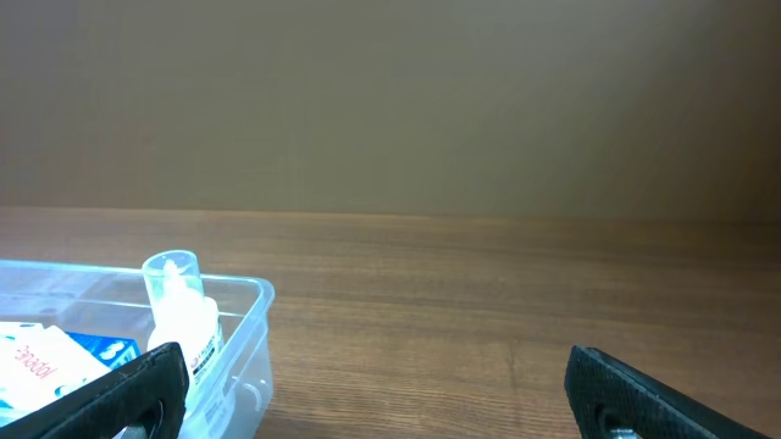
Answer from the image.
Relative to my gripper, is the container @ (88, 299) on the left or the right? Answer in a sentence.
=> Measured against the claw, the container lies left.
Quick one: depth of the container? Answer in a sentence.
=> The distance between the lens and the container is 33.4 cm.
